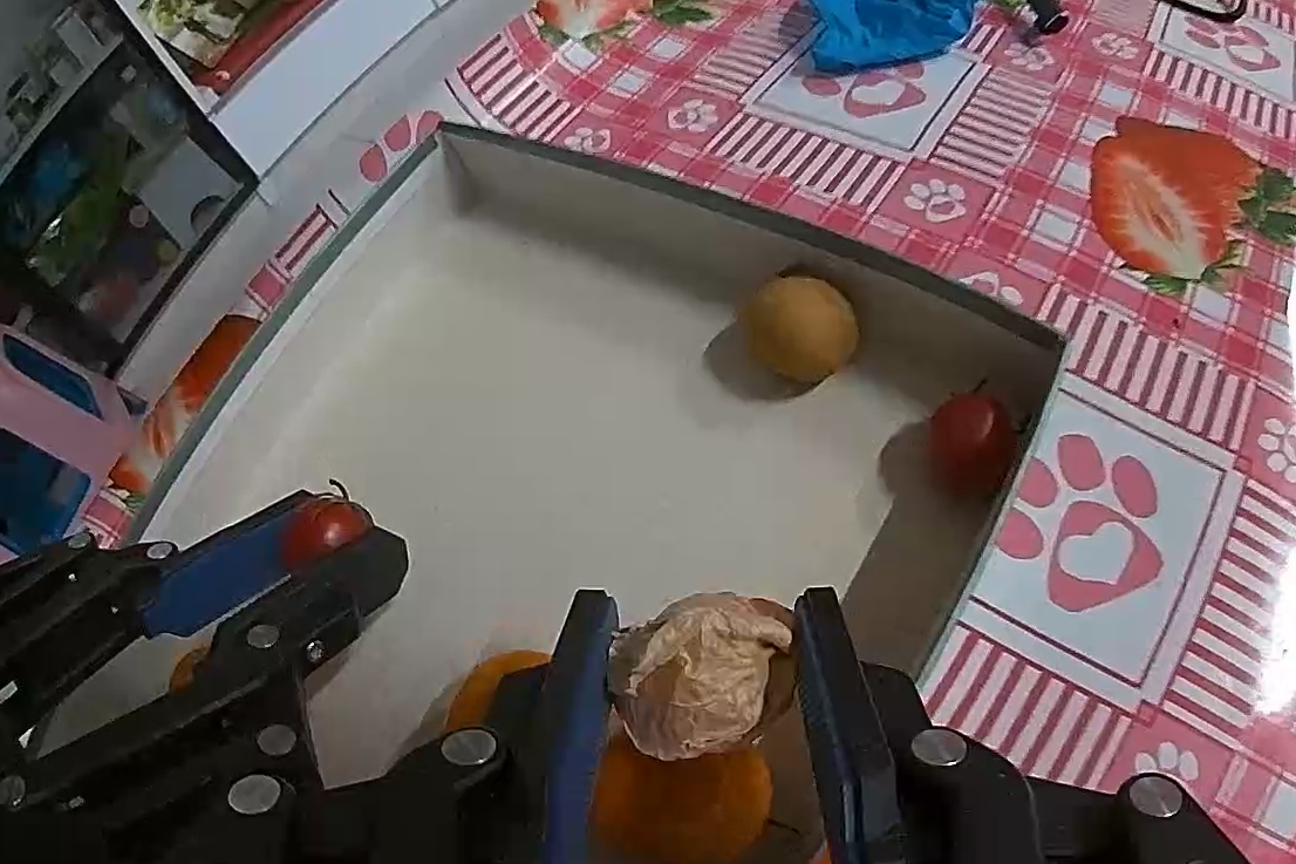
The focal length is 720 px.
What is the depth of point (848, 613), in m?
0.16
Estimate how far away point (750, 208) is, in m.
0.18
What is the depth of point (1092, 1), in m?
0.24
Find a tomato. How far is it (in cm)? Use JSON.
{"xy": [968, 434], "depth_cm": 15.3}
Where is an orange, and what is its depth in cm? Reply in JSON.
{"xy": [675, 815], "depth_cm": 11.7}
